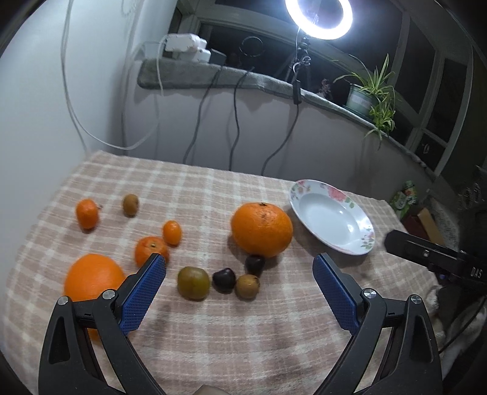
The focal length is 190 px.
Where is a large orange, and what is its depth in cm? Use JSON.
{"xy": [261, 227], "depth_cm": 18.6}
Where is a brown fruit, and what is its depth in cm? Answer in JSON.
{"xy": [131, 200], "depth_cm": 20.9}
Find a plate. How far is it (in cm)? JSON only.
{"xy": [338, 222], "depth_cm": 30.9}
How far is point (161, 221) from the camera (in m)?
0.226
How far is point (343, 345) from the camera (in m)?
0.141
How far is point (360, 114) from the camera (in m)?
0.504
